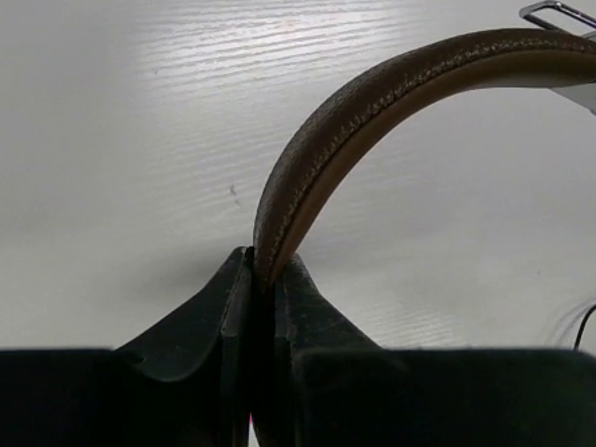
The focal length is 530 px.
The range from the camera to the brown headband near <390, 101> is 0.117 meters.
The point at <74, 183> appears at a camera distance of 0.274 meters.
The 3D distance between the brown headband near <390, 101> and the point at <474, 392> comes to 0.093 meters.
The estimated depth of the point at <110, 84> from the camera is 0.278 meters.
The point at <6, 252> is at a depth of 0.266 meters.
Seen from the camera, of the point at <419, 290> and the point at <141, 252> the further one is the point at <419, 290>.
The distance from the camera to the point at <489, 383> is 0.033 meters.
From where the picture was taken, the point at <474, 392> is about 0.032 meters away.
